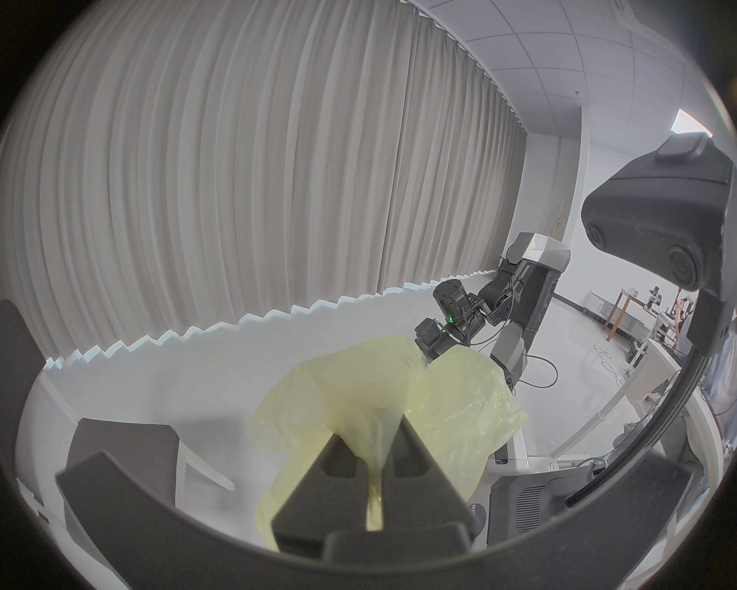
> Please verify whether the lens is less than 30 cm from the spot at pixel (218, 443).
No
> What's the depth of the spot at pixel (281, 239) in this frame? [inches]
~46.5 in
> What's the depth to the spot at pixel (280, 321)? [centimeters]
~136.9 cm
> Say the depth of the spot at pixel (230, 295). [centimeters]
~113.7 cm
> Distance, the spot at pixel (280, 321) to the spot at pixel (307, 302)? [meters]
~0.258 m
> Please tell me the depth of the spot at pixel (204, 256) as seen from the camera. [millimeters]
~964 mm
